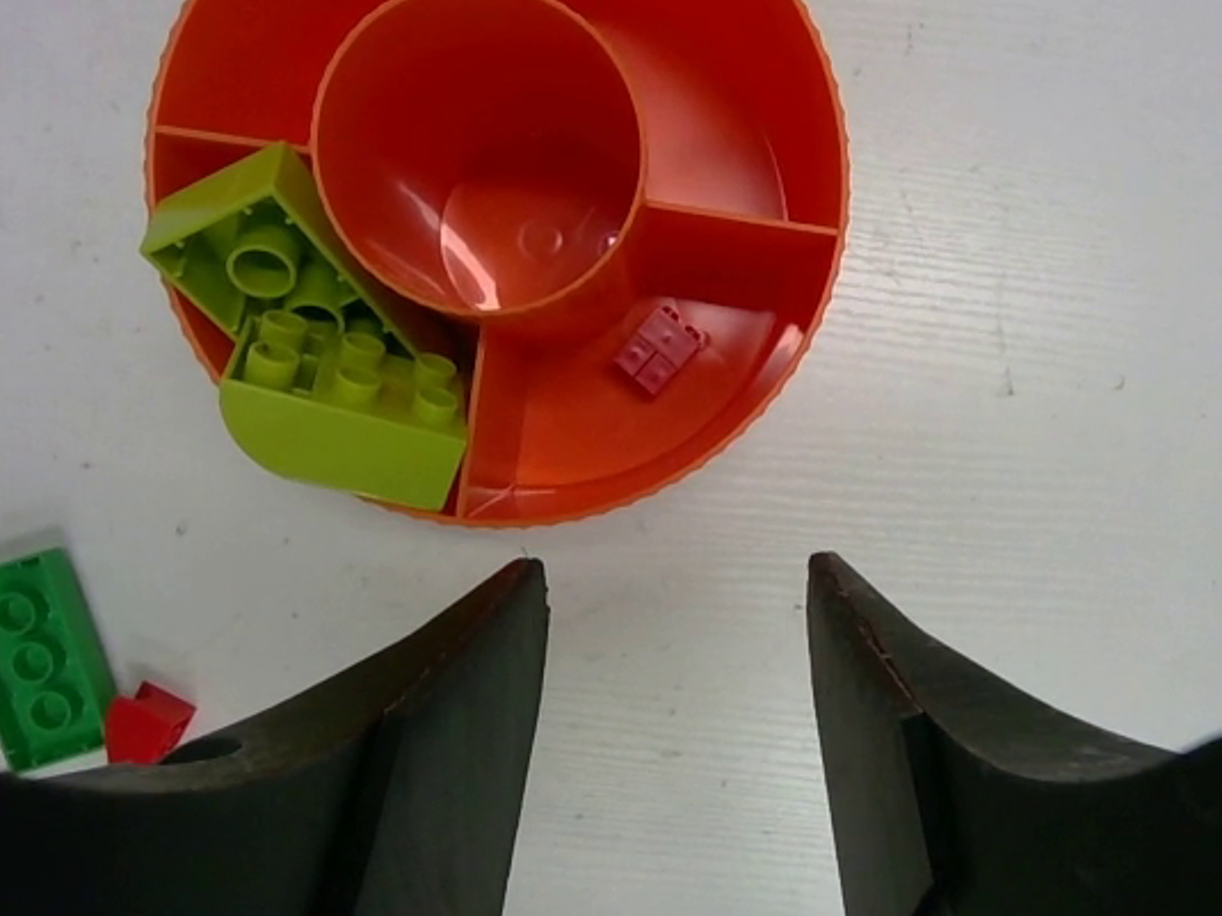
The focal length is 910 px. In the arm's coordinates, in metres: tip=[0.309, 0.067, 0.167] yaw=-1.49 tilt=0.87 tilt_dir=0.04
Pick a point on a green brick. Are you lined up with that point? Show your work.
Green brick: at (42, 668)
Where the gripper would land if lowered vertically: (669, 517)
Offset right in the image ~ -0.193 m
Offset up in the image ~ -0.045 m
Image right, in the arm's axes = (cos(yaw), sin(yaw)) = (cos(-1.49), sin(-1.49)) = (0.081, -0.997)
Image up, in the arm's axes = (-sin(yaw), cos(yaw)) = (0.997, 0.081)
Move = offset right * image right + offset up * image up = -0.193 * (0.081, -0.997) + (-0.045) * (0.997, 0.081) = (-0.060, 0.189) m
New position = tip + move = (0.309, 0.067) + (-0.060, 0.189) = (0.249, 0.256) m
Distance to move = sqrt((-0.060)**2 + 0.189**2) = 0.198 m
Lined up (within 0.02 m)? 0.198 >= 0.02, so no
